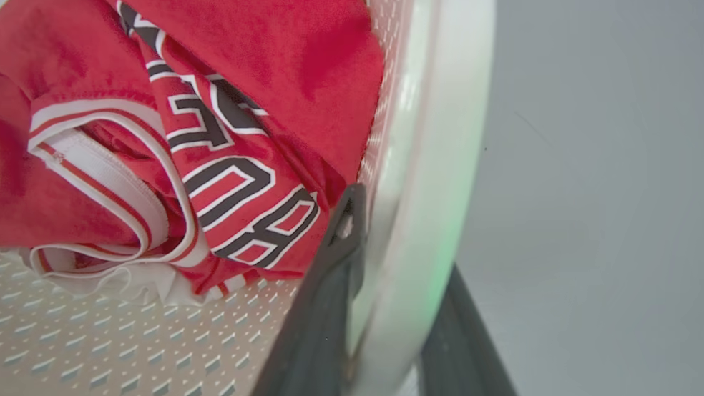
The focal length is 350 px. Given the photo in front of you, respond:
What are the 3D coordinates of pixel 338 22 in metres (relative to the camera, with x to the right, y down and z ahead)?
(-0.007, -0.089, 0.173)

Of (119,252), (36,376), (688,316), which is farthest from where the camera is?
(688,316)

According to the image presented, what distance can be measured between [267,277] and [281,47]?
12.8cm

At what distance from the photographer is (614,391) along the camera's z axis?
0.24 m

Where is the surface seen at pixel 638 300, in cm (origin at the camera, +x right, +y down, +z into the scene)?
(20.8, 7.5, 24.3)

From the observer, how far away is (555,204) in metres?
0.24

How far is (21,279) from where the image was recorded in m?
0.19

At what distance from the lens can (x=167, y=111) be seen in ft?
0.55

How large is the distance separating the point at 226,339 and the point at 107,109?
0.423 ft

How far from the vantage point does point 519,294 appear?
247 mm

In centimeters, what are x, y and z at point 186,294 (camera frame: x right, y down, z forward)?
(-9.2, 5.4, 20.5)

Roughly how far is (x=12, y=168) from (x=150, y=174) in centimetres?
6.6

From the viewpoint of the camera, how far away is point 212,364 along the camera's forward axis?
17.5cm

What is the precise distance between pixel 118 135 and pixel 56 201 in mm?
49

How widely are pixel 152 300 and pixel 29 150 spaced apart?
100 mm

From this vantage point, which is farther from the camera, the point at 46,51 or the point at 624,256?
the point at 624,256

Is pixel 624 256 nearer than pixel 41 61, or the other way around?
pixel 41 61

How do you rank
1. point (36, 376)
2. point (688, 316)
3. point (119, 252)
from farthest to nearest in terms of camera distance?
point (688, 316) > point (119, 252) > point (36, 376)

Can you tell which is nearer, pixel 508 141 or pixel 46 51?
pixel 46 51

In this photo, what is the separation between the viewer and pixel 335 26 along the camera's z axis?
0.567 ft

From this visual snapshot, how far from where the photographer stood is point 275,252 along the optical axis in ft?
0.65

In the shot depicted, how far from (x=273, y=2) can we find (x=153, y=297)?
16.9cm

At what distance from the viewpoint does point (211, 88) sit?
0.17 meters
